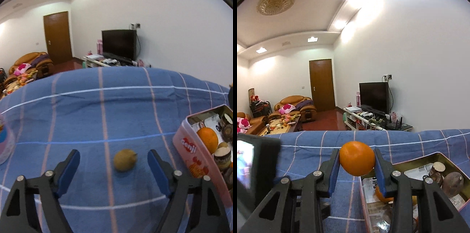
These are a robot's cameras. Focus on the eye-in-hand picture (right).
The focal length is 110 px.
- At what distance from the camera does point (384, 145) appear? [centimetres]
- I'd say 26.3 centimetres.
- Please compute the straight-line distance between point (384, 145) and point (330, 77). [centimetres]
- My estimate is 430.4 centimetres.
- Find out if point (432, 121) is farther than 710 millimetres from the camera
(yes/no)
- yes
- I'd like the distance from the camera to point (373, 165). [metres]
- It's 0.099 metres away.
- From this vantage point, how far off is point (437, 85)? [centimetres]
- Maybe 86.6 centimetres.
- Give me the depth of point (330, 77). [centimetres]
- Somewhere near 413.1 centimetres.
